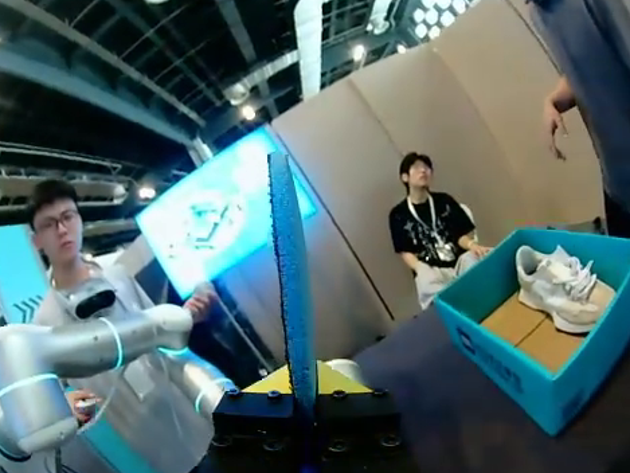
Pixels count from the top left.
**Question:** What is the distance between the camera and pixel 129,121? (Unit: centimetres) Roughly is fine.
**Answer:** About 449 centimetres from the camera.

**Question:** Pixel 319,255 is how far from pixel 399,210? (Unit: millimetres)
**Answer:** I get 632 millimetres.

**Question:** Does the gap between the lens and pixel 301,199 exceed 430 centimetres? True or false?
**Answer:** false

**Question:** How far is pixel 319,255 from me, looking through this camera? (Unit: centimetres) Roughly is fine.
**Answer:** The camera is 194 centimetres from pixel 319,255.

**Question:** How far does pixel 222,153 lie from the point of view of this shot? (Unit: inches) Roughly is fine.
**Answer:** The depth is 66 inches.

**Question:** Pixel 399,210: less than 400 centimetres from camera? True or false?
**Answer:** true

